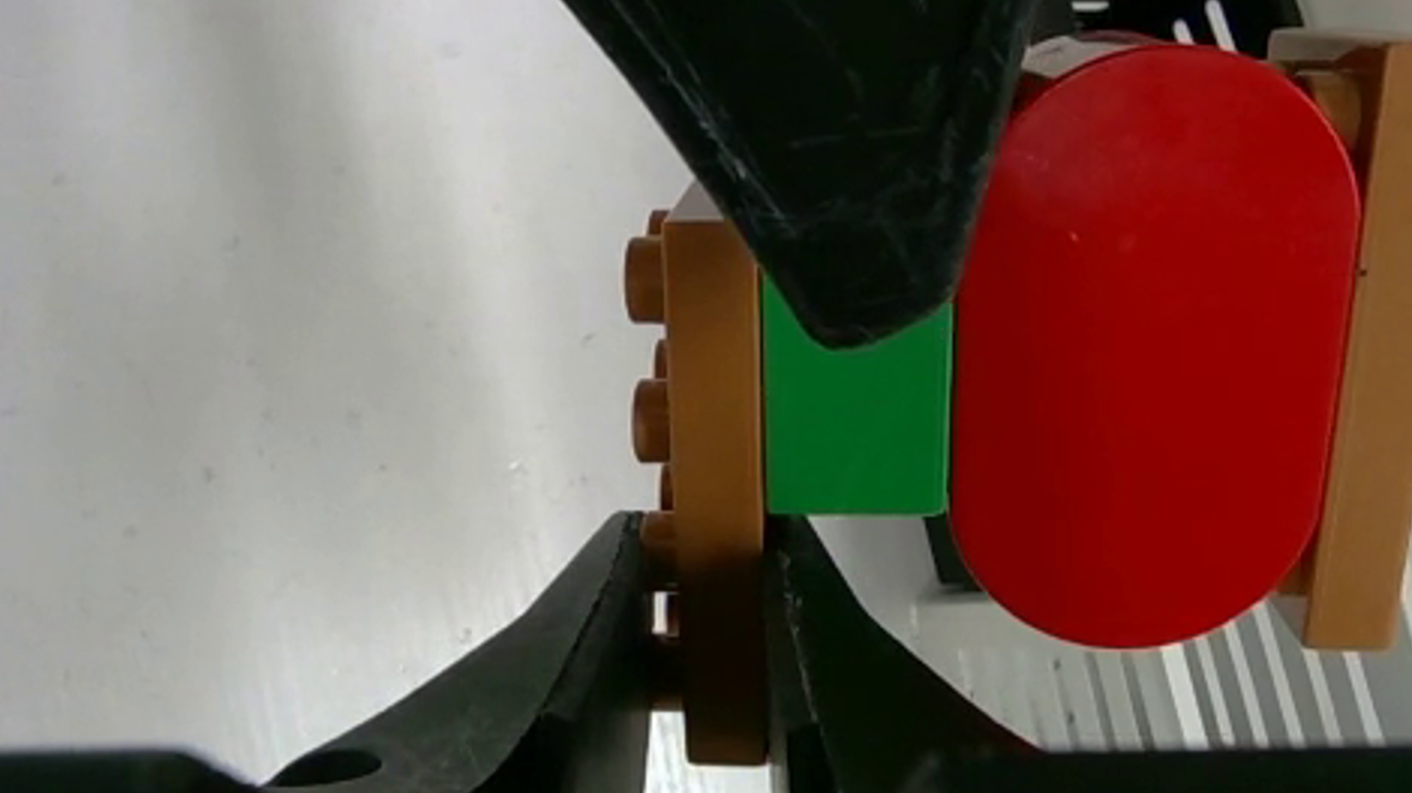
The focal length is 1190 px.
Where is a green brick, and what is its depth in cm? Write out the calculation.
Position in the image: (857, 419)
Edges: (765, 396), (948, 400)
Apparent span = sqrt((948 - 765)^2 + (400 - 396)^2) = 183 px
Physical span: about 1.8 cm
Distance from the camera = focal length * physical span / apparent span = 1190 * 1.8 / 183 = 11.7 cm
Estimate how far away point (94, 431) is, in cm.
27.4
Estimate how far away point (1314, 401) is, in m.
0.117
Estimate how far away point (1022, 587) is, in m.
0.125
